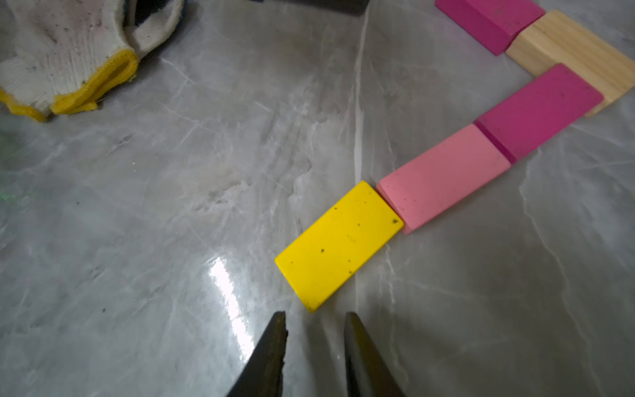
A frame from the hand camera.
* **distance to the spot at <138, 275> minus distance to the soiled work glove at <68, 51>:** -3.7 cm.
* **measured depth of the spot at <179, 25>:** 18.9 cm.
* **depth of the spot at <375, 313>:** 11.3 cm.
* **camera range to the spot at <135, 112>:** 16.6 cm.
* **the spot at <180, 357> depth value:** 11.6 cm.
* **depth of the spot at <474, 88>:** 14.2 cm.
